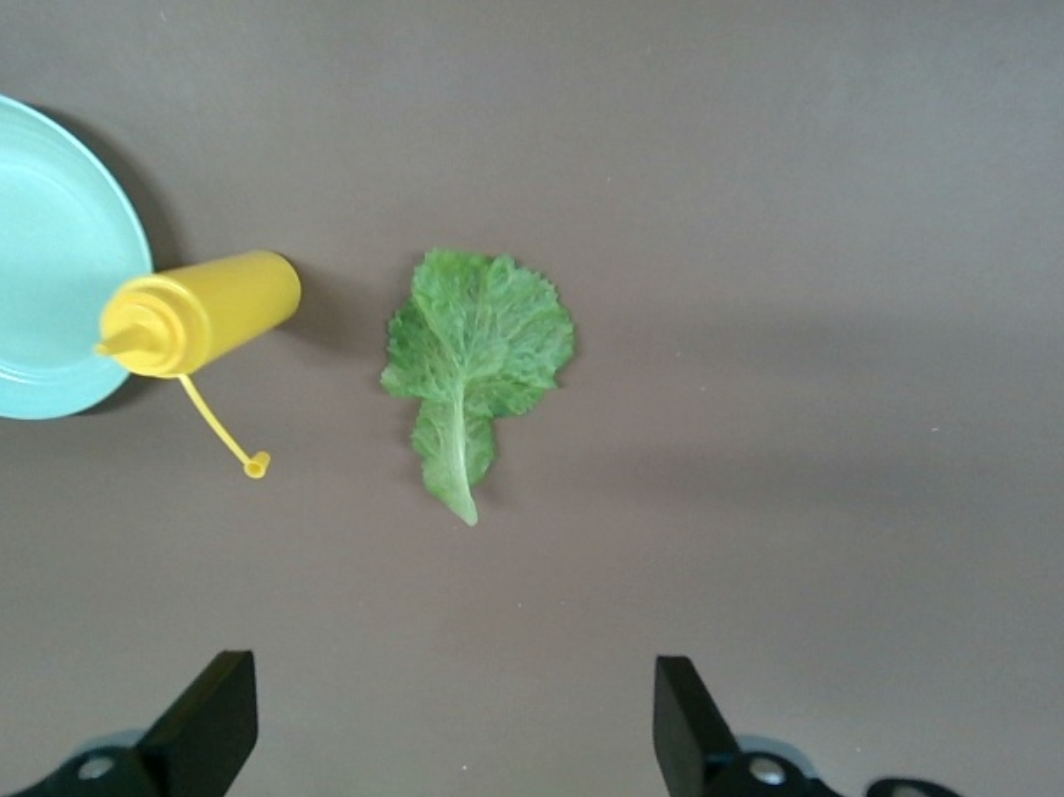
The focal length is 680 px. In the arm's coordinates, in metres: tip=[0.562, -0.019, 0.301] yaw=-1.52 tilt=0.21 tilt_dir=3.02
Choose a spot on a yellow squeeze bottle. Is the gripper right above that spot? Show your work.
Yellow squeeze bottle: at (169, 323)
Going straight down, the gripper lands at: (500, 378)
Gap right in the image: about -0.138 m
Gap up in the image: about 0.059 m
Image right, in the arm's axes = (cos(yaw), sin(yaw)) = (cos(-1.52), sin(-1.52)) = (0.051, -0.999)
Image up, in the arm's axes = (-sin(yaw), cos(yaw)) = (0.999, 0.051)
Move = gap right * image right + gap up * image up = -0.138 * (0.051, -0.999) + 0.059 * (0.999, 0.051) = (0.052, 0.141) m
Goal = tip + move = (0.562, -0.019) + (0.052, 0.141) = (0.614, 0.122) m
Length of the move = sqrt(0.052^2 + 0.141^2) = 0.150 m
Lined up (within 0.02 m)? 0.150 >= 0.02, so no
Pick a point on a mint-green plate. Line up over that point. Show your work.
Mint-green plate: at (43, 237)
Going straight down, the gripper lands at: (500, 378)
Gap right in the image: about -0.287 m
Gap up in the image: about 0.091 m
Image right, in the arm's axes = (cos(yaw), sin(yaw)) = (cos(-1.52), sin(-1.52)) = (0.051, -0.999)
Image up, in the arm's axes = (-sin(yaw), cos(yaw)) = (0.999, 0.051)
Move = gap right * image right + gap up * image up = -0.287 * (0.051, -0.999) + 0.091 * (0.999, 0.051) = (0.076, 0.291) m
Goal = tip + move = (0.562, -0.019) + (0.076, 0.291) = (0.638, 0.272) m
Length of the move = sqrt(0.076^2 + 0.291^2) = 0.301 m
Already lined up (within 0.02 m)? 0.301 >= 0.02, so no
